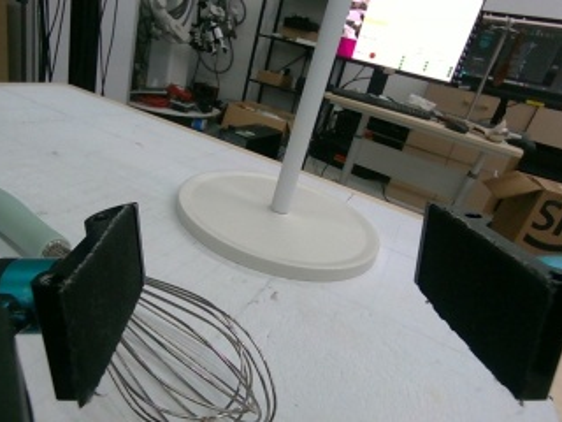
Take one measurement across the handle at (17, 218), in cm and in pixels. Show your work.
Real size ≈ 2.3 cm
Edges: (5, 234), (27, 207)
Size in the image = √((27 - 5)² + (234 - 207)²) = 35 px
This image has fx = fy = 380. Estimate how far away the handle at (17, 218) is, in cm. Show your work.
Depth = focal length × real size / size in the image = 380 × 2.3 / 35 = 25.0 cm
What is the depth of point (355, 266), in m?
0.327
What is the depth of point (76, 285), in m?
0.067
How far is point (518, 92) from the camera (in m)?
1.580
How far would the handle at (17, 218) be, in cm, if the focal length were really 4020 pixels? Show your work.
Depth = focal length × real size / size in the image = 4020 × 2.3 / 35 = 264.2 cm
